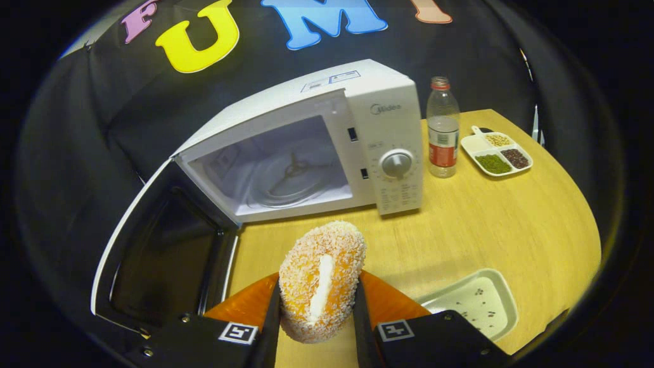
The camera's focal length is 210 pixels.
<question>Which is closer to where the photo was taken from, the surface at (332, 87) or the crumb-coated cream-filled bun @ (320, 280)?</question>
<answer>the crumb-coated cream-filled bun @ (320, 280)</answer>
<question>I want the one farther from the camera, the surface at (371, 87) or the surface at (471, 139).</question>
<answer>the surface at (471, 139)</answer>
<question>What distance is the surface at (339, 155) from the camera at?</question>
<answer>30.0 cm</answer>
<question>Looking at this photo, what's the depth of the surface at (415, 135)?</question>
<answer>22.9 cm</answer>
<question>What's the camera's distance to the surface at (248, 55)?</question>
<answer>46.4 cm</answer>
<question>distance camera the surface at (407, 87)</question>
<answer>18.5 cm</answer>
